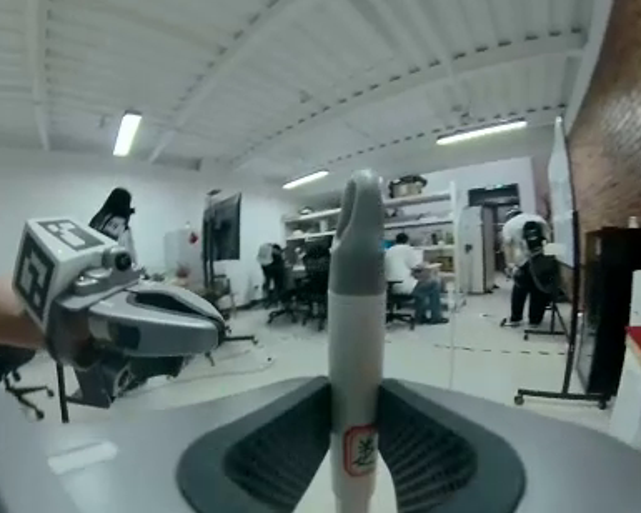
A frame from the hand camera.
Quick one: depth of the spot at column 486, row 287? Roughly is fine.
14 ft
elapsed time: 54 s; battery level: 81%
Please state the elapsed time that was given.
The elapsed time is 54 s.
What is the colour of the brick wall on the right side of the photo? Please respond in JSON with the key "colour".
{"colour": "brown"}
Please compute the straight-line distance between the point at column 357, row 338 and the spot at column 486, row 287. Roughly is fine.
17 ft
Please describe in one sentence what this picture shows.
A gripper holds an upright grey and white object in the foreground, while a second gripper-like device with black-and-white markers is at the left and several people are in a bright workroom behind.
